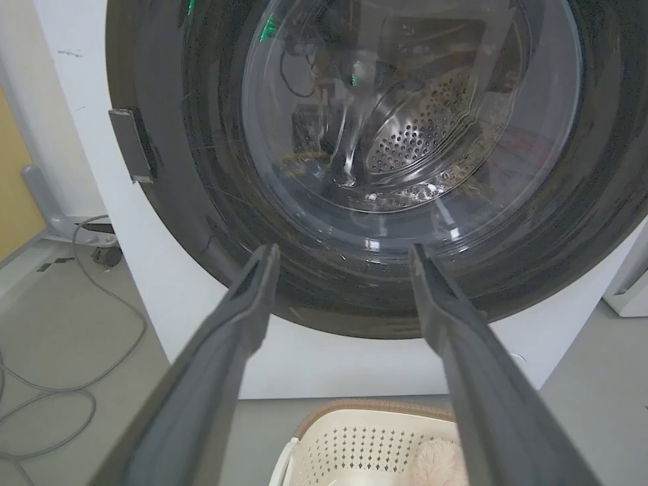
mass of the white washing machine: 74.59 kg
Input: Point (322, 445) to the black washing machine door at (631, 169), how far, in meters? Roughly is fine. Answer in a sentence.
Output: They're about 0.47 m apart.
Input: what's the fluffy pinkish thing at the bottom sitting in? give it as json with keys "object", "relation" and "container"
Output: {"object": "fluffy pinkish thing", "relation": "in", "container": "cream basket with small holes"}
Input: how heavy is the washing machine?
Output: the washing machine weighs 74.59 kg.
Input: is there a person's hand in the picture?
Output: no, there isn't one
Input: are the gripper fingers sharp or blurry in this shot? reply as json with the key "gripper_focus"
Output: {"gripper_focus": "blurry"}
